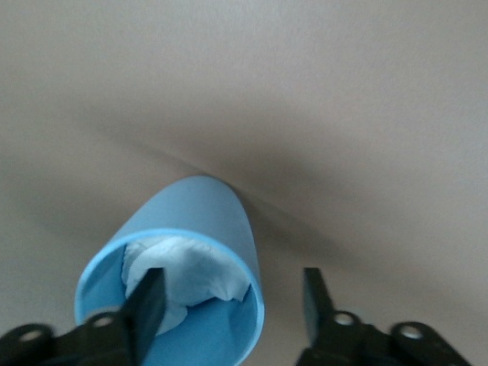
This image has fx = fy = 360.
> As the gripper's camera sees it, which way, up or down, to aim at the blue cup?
up
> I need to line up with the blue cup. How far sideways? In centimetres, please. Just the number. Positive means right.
-1.9
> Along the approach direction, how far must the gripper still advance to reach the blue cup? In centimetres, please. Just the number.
1.2
